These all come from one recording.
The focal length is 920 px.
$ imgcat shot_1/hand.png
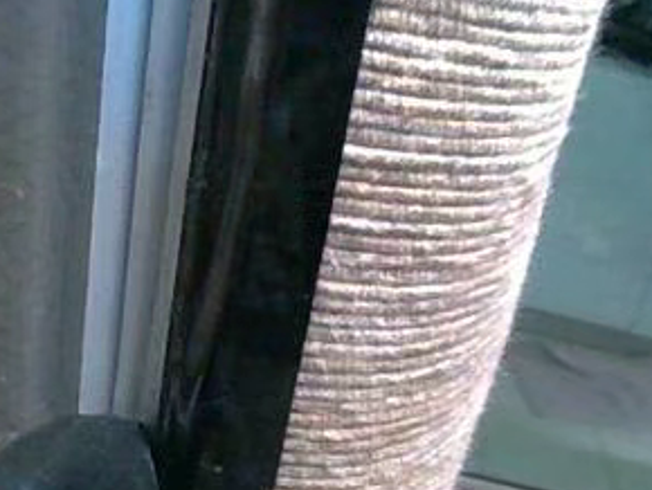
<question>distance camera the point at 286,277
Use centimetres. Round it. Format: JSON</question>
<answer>{"result_cm": 8}</answer>
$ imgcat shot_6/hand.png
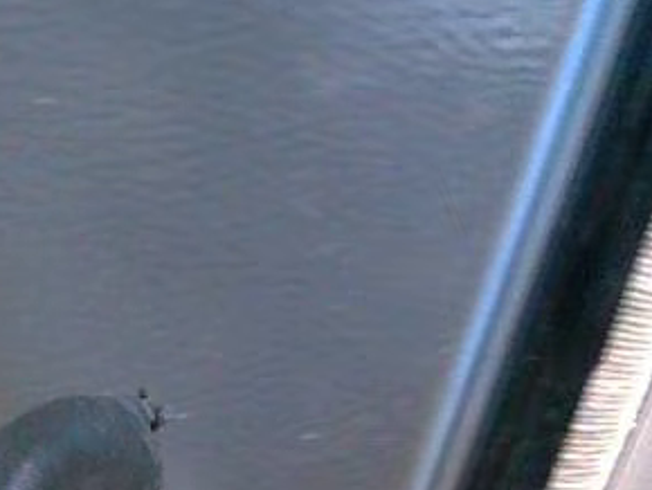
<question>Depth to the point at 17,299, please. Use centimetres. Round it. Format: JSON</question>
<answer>{"result_cm": 14}</answer>
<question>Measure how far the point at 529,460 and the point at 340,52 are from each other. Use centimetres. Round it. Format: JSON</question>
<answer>{"result_cm": 8}</answer>
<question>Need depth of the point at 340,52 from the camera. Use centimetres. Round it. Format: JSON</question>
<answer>{"result_cm": 14}</answer>
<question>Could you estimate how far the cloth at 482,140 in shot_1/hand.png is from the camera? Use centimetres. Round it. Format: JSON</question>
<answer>{"result_cm": 8}</answer>
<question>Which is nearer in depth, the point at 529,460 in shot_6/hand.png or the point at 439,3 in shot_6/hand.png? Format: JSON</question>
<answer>{"result": "point at 439,3 in shot_6/hand.png"}</answer>
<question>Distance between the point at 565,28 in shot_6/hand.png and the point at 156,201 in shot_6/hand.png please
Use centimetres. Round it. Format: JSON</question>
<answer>{"result_cm": 7}</answer>
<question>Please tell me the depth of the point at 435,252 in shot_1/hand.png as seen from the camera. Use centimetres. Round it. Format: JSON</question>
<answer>{"result_cm": 9}</answer>
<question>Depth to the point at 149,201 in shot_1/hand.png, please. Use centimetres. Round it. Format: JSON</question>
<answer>{"result_cm": 8}</answer>
